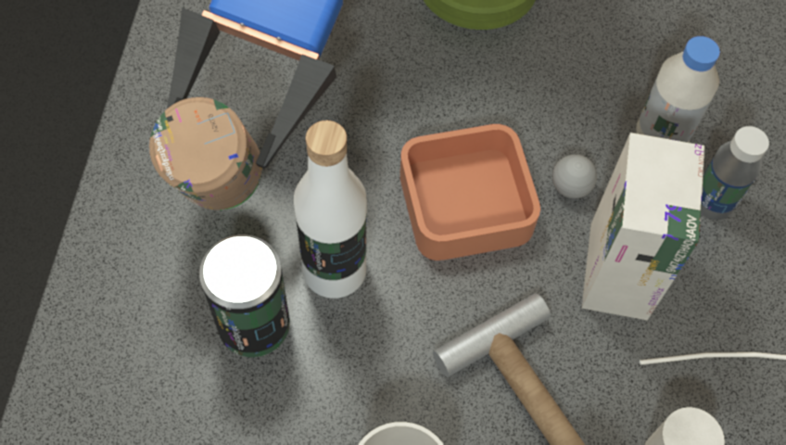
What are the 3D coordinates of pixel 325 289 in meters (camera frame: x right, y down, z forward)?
(-0.062, 0.062, 0.925)

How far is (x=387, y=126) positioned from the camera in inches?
40.54

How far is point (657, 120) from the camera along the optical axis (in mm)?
982

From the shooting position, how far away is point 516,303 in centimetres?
92.1

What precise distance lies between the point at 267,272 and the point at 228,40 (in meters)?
0.356

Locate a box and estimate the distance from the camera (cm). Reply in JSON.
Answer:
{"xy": [644, 225], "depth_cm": 79.6}

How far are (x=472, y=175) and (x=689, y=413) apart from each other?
31.4 centimetres

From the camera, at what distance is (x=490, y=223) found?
0.977m

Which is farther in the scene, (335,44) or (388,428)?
(335,44)

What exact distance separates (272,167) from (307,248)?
16.5 centimetres

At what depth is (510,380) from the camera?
88.9 centimetres

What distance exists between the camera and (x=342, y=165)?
0.768 m

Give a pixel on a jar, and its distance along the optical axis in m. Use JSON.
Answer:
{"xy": [206, 153], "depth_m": 0.803}

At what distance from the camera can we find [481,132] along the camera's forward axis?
982 millimetres

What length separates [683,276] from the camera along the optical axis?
0.959 metres

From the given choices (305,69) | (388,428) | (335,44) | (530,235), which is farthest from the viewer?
(335,44)

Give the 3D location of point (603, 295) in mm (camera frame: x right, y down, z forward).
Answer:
(190, 66, 908)

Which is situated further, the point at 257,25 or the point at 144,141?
the point at 144,141

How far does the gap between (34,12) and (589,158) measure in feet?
5.185
